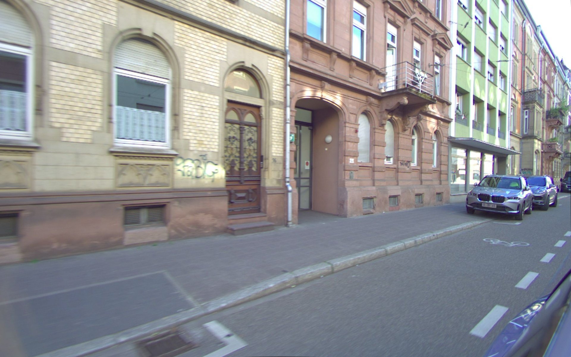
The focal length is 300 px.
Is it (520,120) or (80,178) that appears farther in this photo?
(520,120)

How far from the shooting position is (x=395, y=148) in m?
12.5

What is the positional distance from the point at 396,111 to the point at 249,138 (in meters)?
7.24

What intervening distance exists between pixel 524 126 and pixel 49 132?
113 feet

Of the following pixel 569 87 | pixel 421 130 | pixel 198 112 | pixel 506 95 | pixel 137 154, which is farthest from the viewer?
pixel 569 87

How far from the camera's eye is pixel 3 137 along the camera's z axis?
466cm

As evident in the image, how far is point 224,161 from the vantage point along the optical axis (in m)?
7.10

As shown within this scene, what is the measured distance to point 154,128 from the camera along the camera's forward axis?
6.22 metres

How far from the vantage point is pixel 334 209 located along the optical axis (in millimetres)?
10464

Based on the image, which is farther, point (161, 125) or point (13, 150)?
point (161, 125)

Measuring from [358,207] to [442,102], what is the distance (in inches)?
344

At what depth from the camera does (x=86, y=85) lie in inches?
203

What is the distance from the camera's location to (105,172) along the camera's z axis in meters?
5.36

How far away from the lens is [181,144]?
20.6ft

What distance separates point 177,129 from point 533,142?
3228cm

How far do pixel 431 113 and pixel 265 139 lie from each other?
10.0 metres

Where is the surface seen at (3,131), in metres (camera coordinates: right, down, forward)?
(-4.40, -0.66, 4.67)

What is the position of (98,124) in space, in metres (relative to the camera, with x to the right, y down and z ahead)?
(-3.28, -0.88, 5.29)

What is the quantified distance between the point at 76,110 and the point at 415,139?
1249cm

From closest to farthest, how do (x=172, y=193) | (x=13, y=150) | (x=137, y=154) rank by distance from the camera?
(x=13, y=150) → (x=137, y=154) → (x=172, y=193)

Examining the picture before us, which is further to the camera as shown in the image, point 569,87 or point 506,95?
point 569,87

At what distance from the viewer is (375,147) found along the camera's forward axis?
11.2 meters

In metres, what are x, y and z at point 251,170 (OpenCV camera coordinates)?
(-0.79, -0.11, 7.71)
